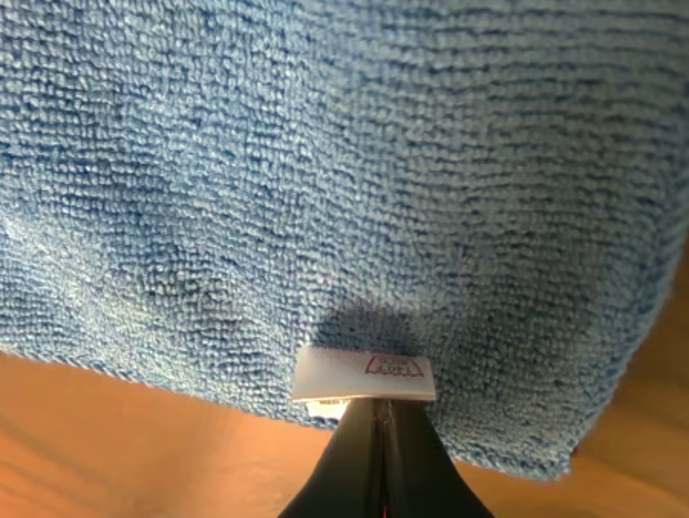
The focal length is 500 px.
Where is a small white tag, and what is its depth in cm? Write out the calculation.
Pixel: (337, 374)
Opposite edges: (294, 379), (435, 393)
Span in pixels = sqrt((435 - 294)^2 + (393 - 379)^2) = 142 px
Real span: about 2.5 cm
Distance = focal length * real span / span in pixels = 500 * 2.5 / 142 = 8.8 cm
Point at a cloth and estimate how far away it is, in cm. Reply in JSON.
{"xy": [241, 163], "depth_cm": 7.7}
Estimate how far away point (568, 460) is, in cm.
9.2
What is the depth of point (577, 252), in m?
0.072
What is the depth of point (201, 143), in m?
0.076
